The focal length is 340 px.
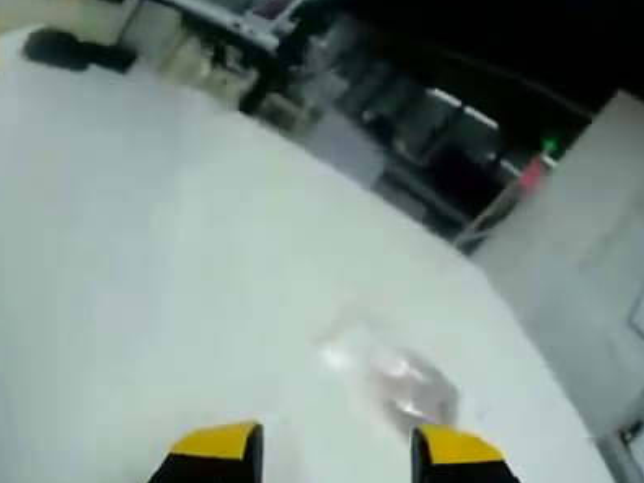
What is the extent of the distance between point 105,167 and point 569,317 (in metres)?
3.32

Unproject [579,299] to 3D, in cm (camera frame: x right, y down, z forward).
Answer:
(229.2, 46.9, 239.1)

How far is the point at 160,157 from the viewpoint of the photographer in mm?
282

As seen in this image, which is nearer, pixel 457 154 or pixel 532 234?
pixel 532 234

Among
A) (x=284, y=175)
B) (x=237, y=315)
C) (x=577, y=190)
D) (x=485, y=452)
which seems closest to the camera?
(x=485, y=452)

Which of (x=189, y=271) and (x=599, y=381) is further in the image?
(x=599, y=381)

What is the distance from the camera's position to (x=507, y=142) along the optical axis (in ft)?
10.79

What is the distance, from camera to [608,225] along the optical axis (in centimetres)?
228.3

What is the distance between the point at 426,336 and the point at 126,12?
12.442 ft

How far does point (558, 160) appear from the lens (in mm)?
2760

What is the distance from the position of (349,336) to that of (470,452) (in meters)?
0.19

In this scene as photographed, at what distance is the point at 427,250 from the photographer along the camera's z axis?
2.280ft

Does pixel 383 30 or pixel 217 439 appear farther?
pixel 383 30

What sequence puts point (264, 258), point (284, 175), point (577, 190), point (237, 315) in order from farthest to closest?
point (577, 190)
point (284, 175)
point (264, 258)
point (237, 315)

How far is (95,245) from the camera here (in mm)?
163

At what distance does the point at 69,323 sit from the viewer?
120mm

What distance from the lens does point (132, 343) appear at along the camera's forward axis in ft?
0.45

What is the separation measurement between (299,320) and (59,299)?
158mm

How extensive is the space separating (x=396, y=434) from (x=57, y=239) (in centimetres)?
24.5

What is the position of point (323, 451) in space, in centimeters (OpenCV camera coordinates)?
(0.1, 11.2, 15.9)

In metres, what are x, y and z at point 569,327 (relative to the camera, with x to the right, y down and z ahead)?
(2.214, 0.720, 2.406)

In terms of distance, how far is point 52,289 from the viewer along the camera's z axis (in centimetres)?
12.5

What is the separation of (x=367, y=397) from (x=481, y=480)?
0.16 m
